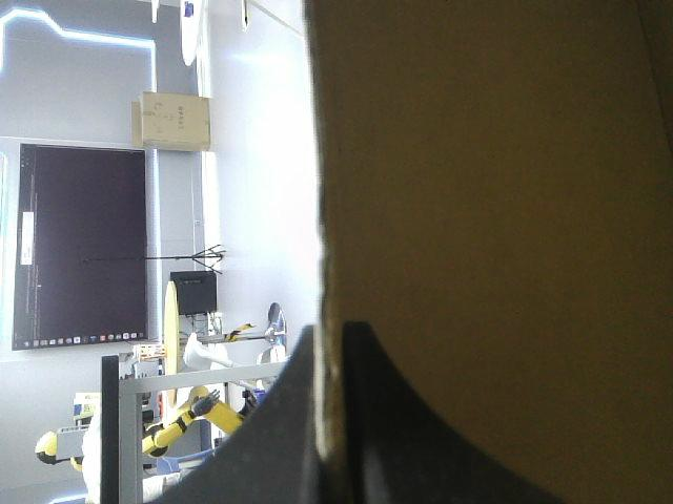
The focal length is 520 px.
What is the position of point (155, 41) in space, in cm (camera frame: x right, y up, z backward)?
(-140.2, 146.8, -415.4)

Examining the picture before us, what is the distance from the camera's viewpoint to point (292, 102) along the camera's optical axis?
109.27 inches

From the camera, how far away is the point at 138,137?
12.908 feet

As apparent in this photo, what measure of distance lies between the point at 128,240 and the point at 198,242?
49.9 cm

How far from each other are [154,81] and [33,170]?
43.70 inches

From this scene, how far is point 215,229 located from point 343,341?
4068mm

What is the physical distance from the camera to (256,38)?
3335 millimetres

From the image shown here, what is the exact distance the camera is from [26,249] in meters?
3.64

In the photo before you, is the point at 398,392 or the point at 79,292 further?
the point at 79,292

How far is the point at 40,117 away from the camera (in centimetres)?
379.5

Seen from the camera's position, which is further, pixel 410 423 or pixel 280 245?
pixel 280 245

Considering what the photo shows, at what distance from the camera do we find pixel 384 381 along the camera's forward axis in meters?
0.09

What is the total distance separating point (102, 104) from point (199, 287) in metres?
1.57

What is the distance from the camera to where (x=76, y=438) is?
2501 mm

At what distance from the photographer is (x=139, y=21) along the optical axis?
4.13m

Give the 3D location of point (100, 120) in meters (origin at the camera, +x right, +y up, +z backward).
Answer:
(-1.737, 0.797, -3.932)

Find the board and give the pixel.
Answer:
[494,210]
